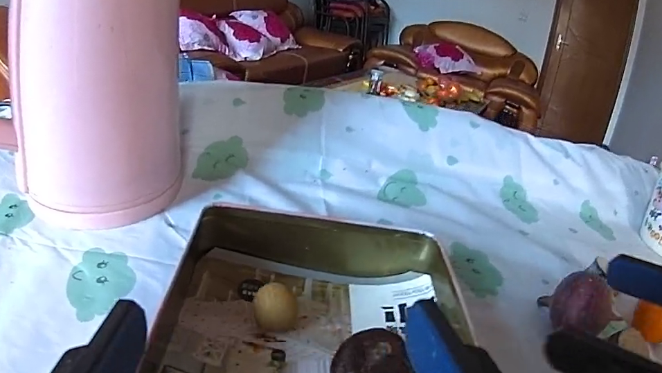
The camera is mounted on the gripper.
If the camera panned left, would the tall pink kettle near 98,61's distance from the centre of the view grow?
no
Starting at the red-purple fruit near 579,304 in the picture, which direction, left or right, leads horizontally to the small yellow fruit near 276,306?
left
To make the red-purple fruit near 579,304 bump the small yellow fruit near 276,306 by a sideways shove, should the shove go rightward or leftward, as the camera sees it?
leftward
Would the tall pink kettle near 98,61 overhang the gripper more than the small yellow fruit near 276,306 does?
yes
